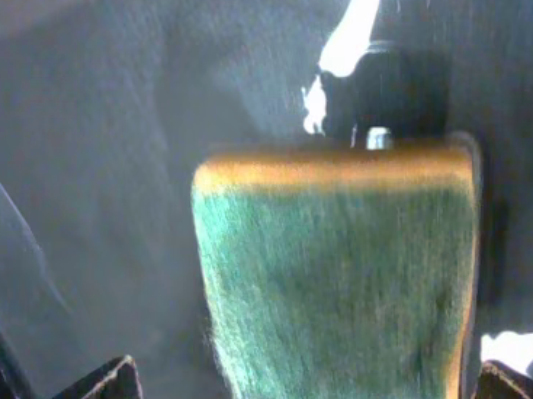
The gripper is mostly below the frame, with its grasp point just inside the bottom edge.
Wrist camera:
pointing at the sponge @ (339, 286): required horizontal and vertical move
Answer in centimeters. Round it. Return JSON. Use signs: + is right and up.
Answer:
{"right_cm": 1, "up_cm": 2}
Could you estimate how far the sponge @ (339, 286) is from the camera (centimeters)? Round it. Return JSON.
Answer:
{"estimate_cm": 9}
